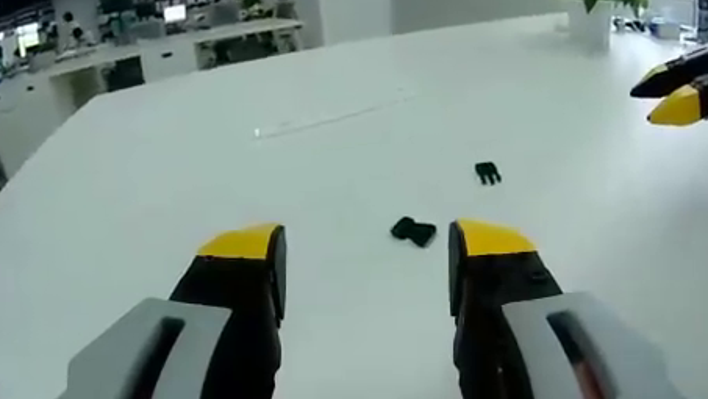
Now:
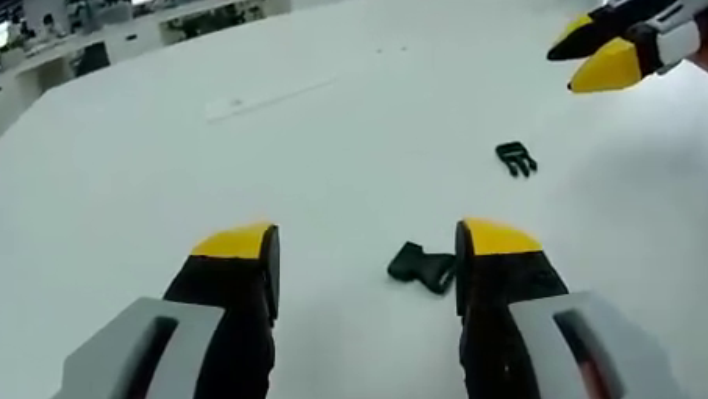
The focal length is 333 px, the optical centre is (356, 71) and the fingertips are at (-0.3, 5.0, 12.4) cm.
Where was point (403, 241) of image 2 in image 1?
[402, 217]
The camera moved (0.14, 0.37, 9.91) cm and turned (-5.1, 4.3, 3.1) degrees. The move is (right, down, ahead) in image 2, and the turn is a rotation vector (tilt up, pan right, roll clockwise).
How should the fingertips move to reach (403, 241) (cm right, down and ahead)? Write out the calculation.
Match in image 1: (402, 217)
Lens distortion: large, but it has little effect on this depth
Corrected for the turn = (402, 217) rotated by (5.1, -4.3, -3.1) degrees = (382, 180)
Disparity in y = 180 - 241 = -61 px
Pixels from centre = 180 - 71 = 109 px
Depth = (focal length · move down - pixels from centre · move ahead) / disparity = (333 · 0.37 - 109 · 9.91) / (-61) = (123.21 - 1080.19) / (-61) = -956.98 / (-61) = 15.7 cm
Right of the camera ≈ 2.4 cm
Down from the camera ≈ 8.9 cm
From the fingertips = (right, down, depth) - fingertips = (2.4, 8.9, 15.7) - (-0.3, 5.0, 12.4) = (2.7, 3.9, 3.3) cm
Would the fingertips close on that exact spot? no
